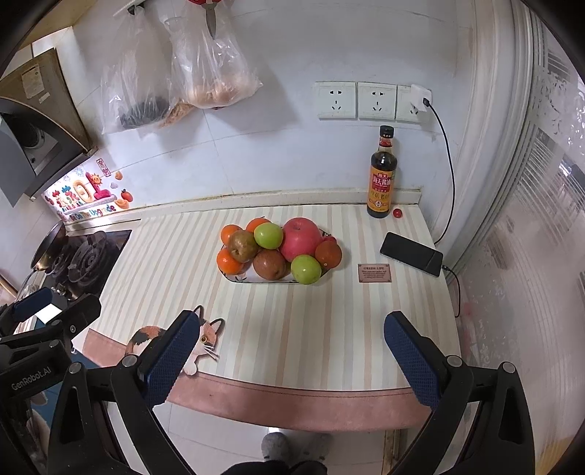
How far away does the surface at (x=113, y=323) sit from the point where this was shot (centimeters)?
It's 46.6 cm away.

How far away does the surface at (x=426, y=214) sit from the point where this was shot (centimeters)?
It's 60.0 cm away.

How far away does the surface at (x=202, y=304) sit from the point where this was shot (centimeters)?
It's 48.1 cm away.

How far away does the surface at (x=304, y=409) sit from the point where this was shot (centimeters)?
It's 32.3 cm away.

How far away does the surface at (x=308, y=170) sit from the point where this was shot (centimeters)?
It's 56.4 cm away.

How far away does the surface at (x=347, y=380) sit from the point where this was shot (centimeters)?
It's 34.7 cm away.

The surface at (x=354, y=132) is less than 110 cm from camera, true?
Yes.

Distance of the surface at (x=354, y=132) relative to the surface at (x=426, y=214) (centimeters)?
Estimated: 34.0 cm.

